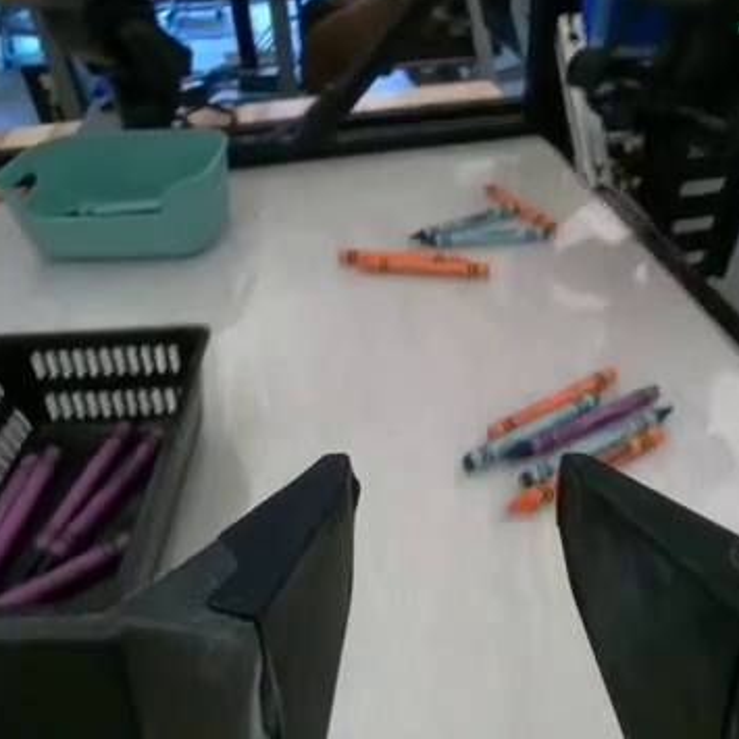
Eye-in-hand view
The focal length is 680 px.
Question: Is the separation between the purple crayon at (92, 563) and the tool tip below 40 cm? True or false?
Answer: True.

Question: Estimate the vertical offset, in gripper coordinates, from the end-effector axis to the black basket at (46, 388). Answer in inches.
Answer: Down 2.8 in.

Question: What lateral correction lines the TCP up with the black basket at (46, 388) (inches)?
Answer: Left 7.4 in.

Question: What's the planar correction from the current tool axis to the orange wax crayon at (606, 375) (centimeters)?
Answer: Right 10.5 cm / down 7.4 cm.

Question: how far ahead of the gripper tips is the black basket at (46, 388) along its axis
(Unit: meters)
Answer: 0.221 m.

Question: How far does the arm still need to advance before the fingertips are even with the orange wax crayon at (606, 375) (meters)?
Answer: 0.247 m.

